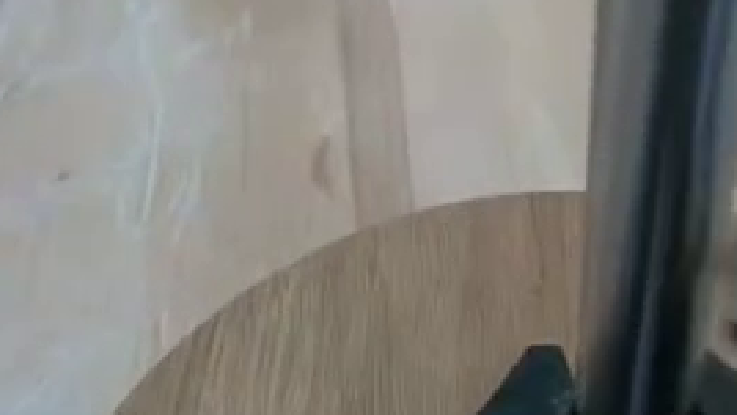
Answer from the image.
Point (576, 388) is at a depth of 8.5 cm.
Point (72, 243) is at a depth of 21.0 cm.
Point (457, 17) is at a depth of 26.2 cm.
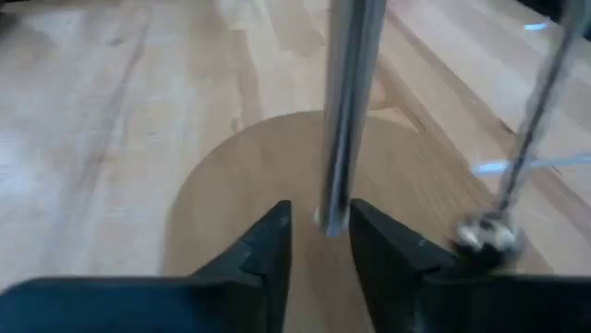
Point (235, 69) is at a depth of 27.5 cm.
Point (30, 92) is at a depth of 27.1 cm.
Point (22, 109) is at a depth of 25.3 cm.
